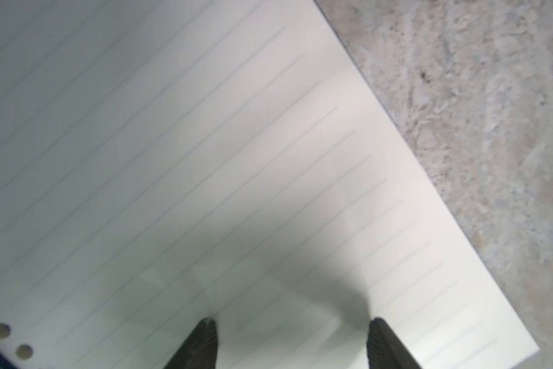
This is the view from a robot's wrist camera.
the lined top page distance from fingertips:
67 mm.
